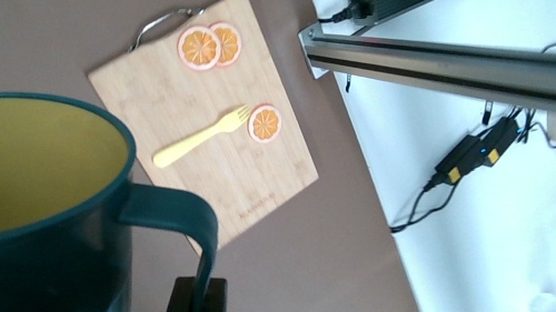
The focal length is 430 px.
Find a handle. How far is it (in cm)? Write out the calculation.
Pixel: (182, 147)
Opposite edges: (155, 163), (217, 126)
Span in the image = √((217 - 155)² + (163 - 126)²) = 72 px
Physical span ≈ 10.2 cm
Depth = focal length · physical span / span in the image = 430 · 10.2 / 72 = 60.9 cm
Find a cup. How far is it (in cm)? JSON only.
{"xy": [7, 204], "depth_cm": 15.2}
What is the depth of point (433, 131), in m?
0.849
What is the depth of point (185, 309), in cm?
13.8
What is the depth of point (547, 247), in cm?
116.7
